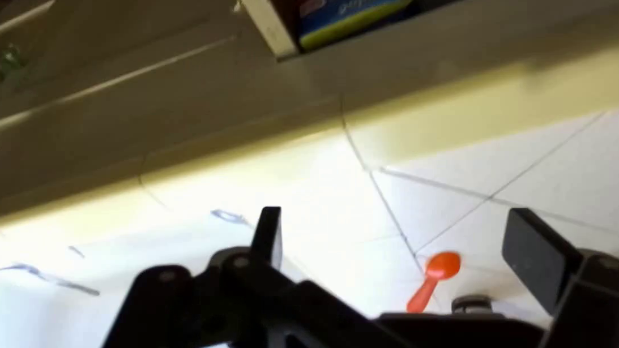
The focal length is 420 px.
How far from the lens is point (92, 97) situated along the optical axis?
1.459 feet

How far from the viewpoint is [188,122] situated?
33.4 centimetres

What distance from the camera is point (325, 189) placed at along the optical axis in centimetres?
31.7

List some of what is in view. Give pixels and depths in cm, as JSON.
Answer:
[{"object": "orange-red spoon", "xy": [441, 267], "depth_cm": 40.9}]

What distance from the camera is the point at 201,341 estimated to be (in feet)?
0.374

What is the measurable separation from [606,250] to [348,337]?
42.3 centimetres

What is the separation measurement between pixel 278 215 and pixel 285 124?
0.131 metres

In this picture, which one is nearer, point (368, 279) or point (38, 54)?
point (368, 279)

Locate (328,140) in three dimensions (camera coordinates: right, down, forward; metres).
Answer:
(0.012, -0.021, 0.261)

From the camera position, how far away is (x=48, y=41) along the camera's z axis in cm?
61.7

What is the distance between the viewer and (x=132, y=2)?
1.904 feet

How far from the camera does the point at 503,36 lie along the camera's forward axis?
0.247 meters

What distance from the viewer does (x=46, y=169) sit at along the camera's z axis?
1.208 ft

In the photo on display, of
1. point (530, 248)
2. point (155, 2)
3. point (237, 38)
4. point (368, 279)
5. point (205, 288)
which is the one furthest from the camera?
point (155, 2)

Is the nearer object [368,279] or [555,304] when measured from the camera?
[555,304]

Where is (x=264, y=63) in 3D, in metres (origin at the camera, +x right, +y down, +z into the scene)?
(-0.038, -0.095, 0.358)

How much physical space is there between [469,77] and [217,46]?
262 millimetres

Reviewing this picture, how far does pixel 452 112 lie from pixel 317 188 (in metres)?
0.116
